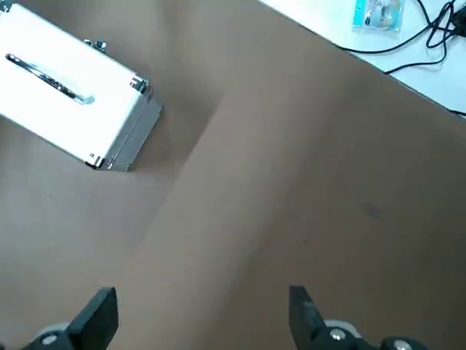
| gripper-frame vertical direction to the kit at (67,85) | up |
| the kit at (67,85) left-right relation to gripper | left |
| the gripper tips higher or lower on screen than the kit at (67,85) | lower |
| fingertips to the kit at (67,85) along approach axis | 29.7 centimetres |
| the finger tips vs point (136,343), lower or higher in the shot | higher |
